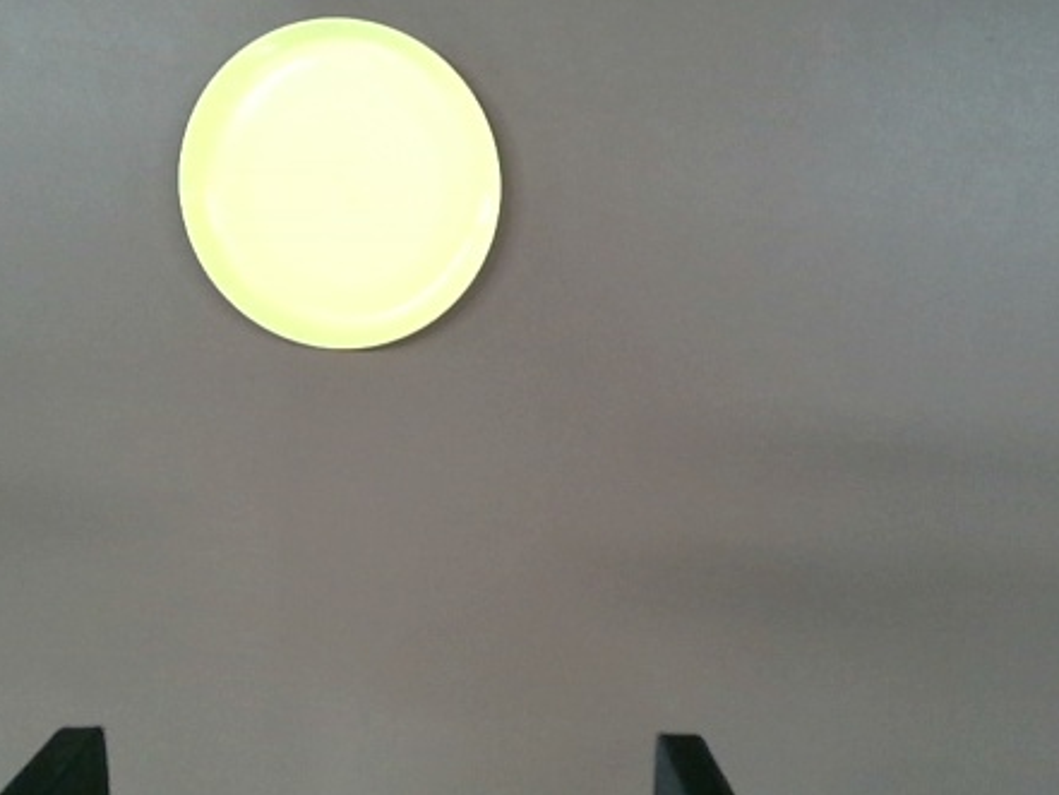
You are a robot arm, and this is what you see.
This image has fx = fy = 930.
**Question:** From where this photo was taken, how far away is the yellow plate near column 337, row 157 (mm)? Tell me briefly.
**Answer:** Maybe 543 millimeters.

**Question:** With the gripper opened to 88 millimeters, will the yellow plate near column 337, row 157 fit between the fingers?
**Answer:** No.

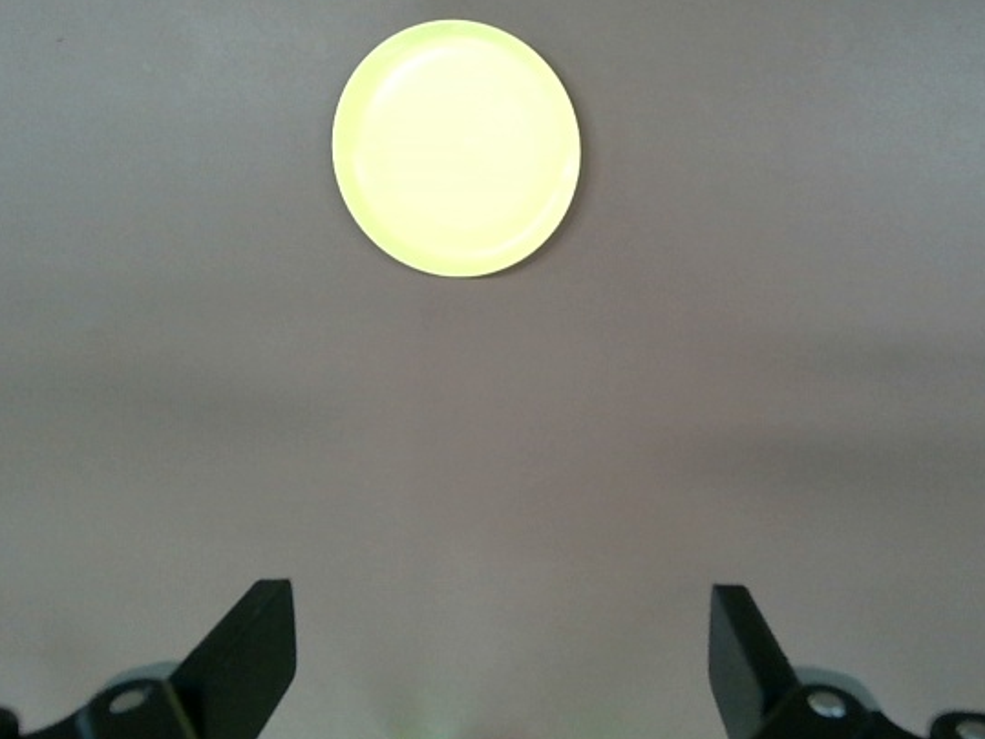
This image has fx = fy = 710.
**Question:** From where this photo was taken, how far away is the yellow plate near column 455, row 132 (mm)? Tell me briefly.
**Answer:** Maybe 536 millimeters.

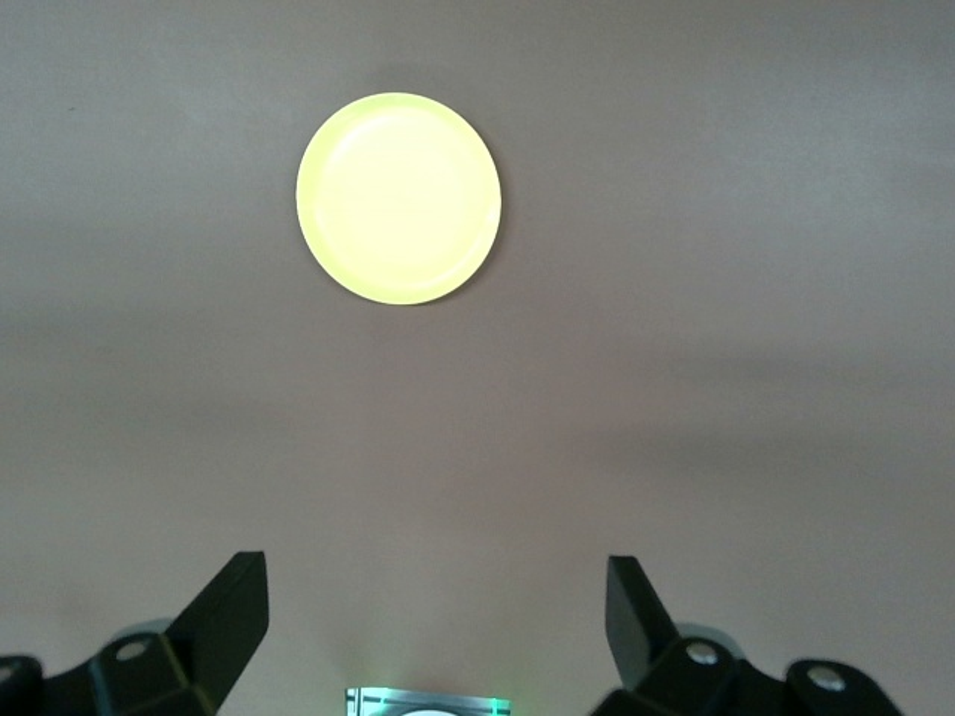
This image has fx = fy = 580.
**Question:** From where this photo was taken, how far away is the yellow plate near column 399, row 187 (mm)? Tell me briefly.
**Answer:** Maybe 531 millimeters.

